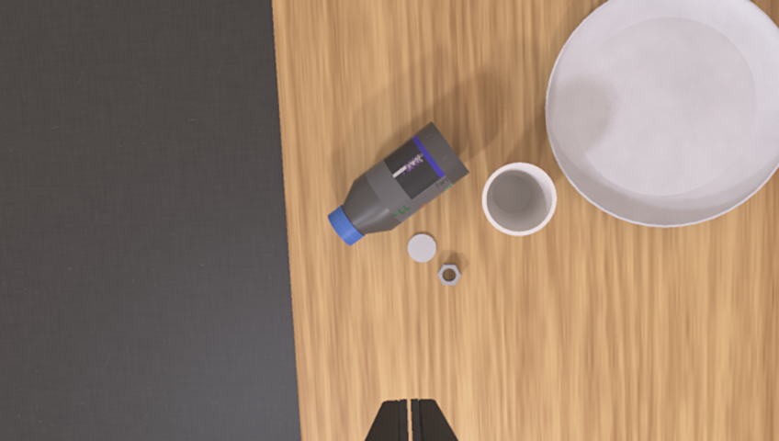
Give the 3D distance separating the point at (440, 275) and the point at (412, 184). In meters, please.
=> roughly 0.086 metres
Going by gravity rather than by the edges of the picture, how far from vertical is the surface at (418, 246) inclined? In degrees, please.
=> roughly 90 degrees
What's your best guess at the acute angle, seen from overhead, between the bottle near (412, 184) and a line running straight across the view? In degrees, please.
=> roughly 37 degrees
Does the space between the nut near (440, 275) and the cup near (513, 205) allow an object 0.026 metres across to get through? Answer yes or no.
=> yes
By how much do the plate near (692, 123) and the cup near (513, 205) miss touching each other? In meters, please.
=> roughly 0.020 metres
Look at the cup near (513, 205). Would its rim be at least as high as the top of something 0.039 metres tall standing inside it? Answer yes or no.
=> yes
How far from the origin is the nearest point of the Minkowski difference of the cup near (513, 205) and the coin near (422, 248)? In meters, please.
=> roughly 0.053 metres
